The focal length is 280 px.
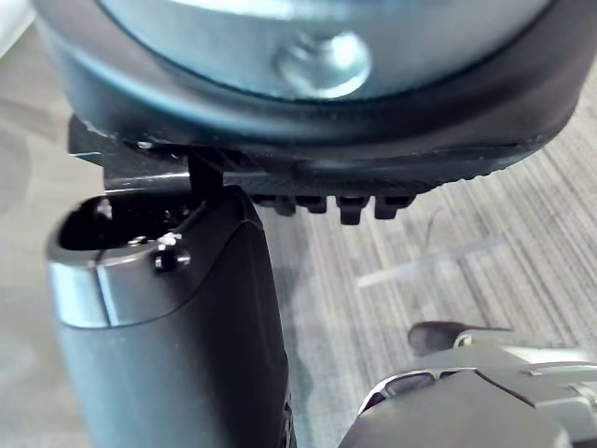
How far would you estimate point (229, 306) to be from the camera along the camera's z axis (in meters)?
0.06

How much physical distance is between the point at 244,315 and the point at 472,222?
0.60 meters

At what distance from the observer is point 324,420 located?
22.55 inches

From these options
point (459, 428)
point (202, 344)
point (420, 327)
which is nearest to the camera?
point (202, 344)

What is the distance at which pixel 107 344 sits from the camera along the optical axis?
44mm

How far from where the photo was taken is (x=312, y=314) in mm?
625

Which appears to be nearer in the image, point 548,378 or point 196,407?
point 196,407

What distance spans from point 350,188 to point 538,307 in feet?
1.92

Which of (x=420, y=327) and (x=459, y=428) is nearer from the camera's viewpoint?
(x=459, y=428)

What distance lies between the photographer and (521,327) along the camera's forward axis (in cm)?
48.7

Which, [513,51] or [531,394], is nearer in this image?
[513,51]

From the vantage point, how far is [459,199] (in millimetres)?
570

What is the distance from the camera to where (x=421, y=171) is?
0.07 meters

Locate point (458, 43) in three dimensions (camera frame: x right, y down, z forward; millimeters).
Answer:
(28, -34, 51)

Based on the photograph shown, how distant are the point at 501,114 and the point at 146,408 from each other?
0.09m

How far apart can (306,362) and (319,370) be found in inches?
1.26

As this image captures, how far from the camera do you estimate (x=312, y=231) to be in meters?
0.67

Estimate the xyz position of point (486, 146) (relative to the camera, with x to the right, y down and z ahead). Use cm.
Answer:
(4.3, -2.0, 6.7)

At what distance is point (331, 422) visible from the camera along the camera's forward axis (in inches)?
22.33

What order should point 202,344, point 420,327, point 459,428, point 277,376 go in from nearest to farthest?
point 202,344
point 277,376
point 459,428
point 420,327

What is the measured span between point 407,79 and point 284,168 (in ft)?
0.11

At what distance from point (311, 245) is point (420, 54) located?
0.61m

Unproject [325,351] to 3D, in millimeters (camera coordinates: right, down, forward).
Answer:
(43, 263, 600)
